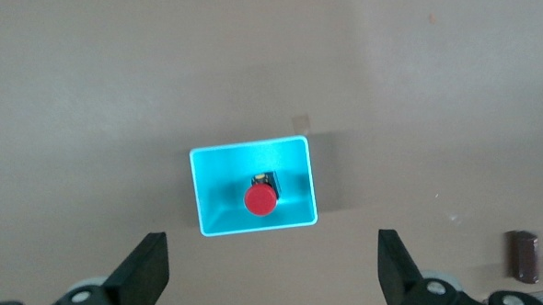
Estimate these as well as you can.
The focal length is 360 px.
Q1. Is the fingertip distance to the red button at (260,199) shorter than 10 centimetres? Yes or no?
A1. No.

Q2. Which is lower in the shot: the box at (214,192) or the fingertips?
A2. The fingertips.

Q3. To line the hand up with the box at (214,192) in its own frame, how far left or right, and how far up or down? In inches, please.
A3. 4.1 inches left, 3.4 inches down.

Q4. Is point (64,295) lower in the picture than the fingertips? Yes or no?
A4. Yes.

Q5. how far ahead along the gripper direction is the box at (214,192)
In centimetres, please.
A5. Roughly 31.7 centimetres.

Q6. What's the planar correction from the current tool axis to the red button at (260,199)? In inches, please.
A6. 1.3 inches left, 2.9 inches down.

